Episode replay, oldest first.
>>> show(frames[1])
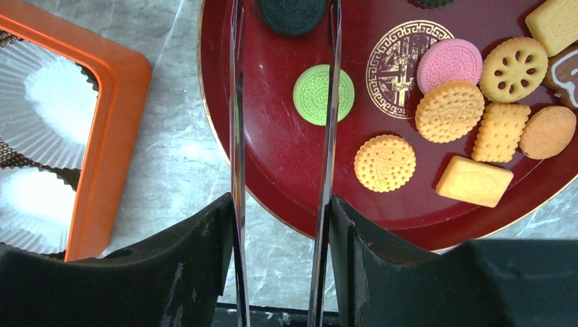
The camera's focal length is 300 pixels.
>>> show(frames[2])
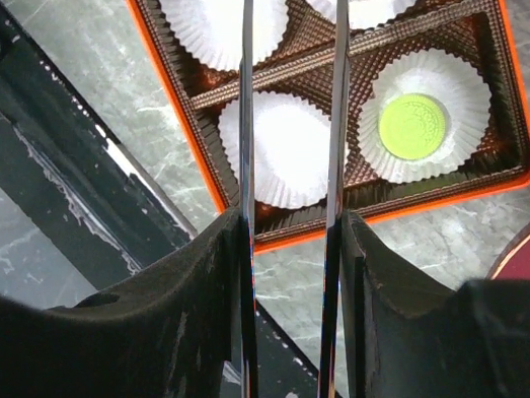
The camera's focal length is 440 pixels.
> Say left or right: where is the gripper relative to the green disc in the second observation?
Left
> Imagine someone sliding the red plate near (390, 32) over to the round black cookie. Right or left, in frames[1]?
Left
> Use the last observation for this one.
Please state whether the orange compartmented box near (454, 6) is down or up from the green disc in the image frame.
Up
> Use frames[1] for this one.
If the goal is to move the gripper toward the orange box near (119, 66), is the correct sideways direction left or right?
Left
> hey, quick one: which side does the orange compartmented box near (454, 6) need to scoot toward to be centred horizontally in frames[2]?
Left
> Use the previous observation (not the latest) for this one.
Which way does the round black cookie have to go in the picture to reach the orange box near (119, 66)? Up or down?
Down
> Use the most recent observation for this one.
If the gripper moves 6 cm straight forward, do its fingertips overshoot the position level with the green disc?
No
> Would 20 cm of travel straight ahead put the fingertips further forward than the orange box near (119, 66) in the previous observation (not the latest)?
Yes
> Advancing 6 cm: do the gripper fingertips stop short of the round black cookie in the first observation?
Yes
